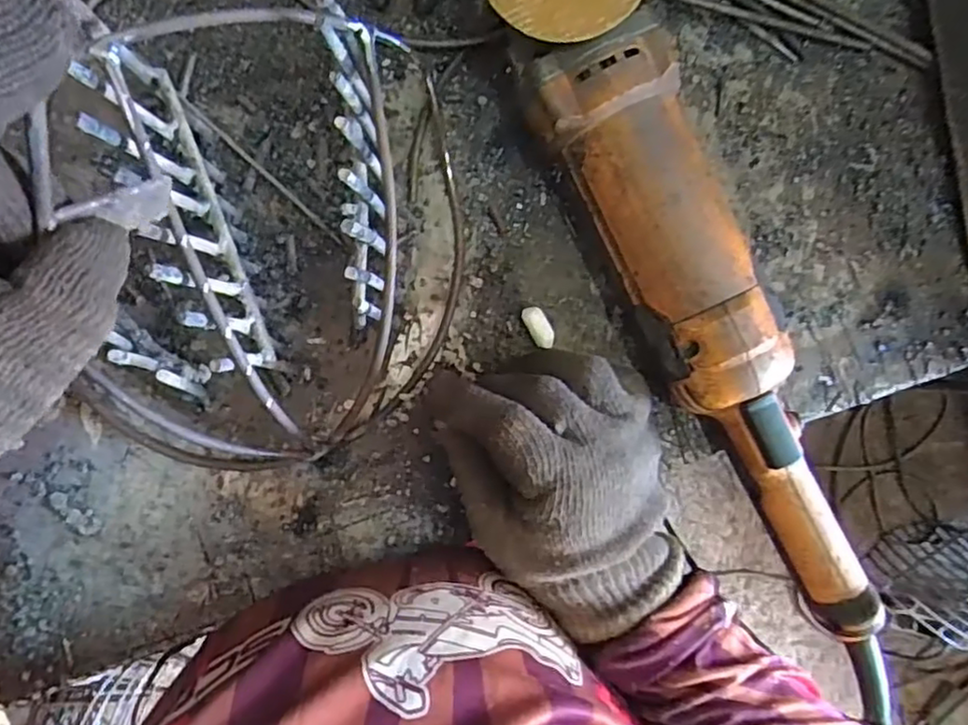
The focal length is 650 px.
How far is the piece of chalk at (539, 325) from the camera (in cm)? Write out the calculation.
Endpoints: (527, 307), (550, 348)
True size ~ 2.6 cm
Apparent size = sqrt((550 - 527)**2 + (348 - 307)**2) = 47 px
Depth = focal length * true size / apparent size = 650 * 2.6 / 47 = 36.0 cm
